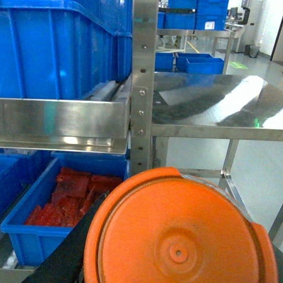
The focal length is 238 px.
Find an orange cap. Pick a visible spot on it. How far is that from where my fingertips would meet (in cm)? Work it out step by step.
Where the fingertips would meet: at (154, 200), depth ≈ 10.1 cm
Orange cap: at (178, 233), depth ≈ 6.6 cm
Forward = object depth − fingertip depth = 6.6 − 10.1 = -3.5 cm
Right of the fingertips ≈ 0.4 cm
Down from the fingertips ≈ 0.1 cm
Straight-line distance = √(forward² + right² + down²) = √((-3.5)² + 0.4² + 0.1²) = 3.5 cm
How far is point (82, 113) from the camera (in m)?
0.427
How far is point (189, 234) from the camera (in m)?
0.066
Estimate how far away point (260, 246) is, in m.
0.065
